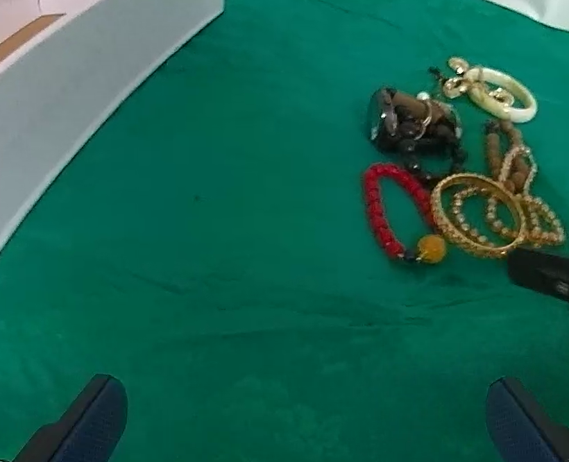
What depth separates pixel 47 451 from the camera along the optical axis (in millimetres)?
69

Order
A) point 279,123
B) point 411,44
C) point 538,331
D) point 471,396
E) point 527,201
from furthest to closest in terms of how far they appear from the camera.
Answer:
point 411,44 > point 279,123 > point 527,201 > point 538,331 > point 471,396

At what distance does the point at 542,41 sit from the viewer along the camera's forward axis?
0.496 m

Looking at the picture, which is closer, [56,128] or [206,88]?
[56,128]

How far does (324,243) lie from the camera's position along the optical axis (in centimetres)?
26.1

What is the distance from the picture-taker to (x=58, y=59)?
0.828ft

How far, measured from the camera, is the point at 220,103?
0.356m

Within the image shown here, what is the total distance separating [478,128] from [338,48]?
0.561 ft

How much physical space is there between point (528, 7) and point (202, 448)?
0.735 metres

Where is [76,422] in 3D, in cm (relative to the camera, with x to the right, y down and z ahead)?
(-4.6, 4.1, 8.0)

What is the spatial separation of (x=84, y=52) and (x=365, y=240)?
0.803 feet

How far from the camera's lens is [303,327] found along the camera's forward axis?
225 mm

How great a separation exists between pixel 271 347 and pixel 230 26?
15.13 inches

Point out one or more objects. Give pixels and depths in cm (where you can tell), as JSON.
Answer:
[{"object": "gold bangle", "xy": [474, 216]}, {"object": "red bead bracelet", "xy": [381, 209]}, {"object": "cream bangle", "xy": [499, 98]}, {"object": "green cloth", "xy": [239, 340], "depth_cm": 21.9}]

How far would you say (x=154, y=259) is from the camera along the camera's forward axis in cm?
25.3

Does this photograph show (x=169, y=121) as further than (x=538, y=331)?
Yes

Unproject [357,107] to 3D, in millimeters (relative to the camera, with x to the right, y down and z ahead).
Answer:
(61, -107, 356)

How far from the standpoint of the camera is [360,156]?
1.034 ft
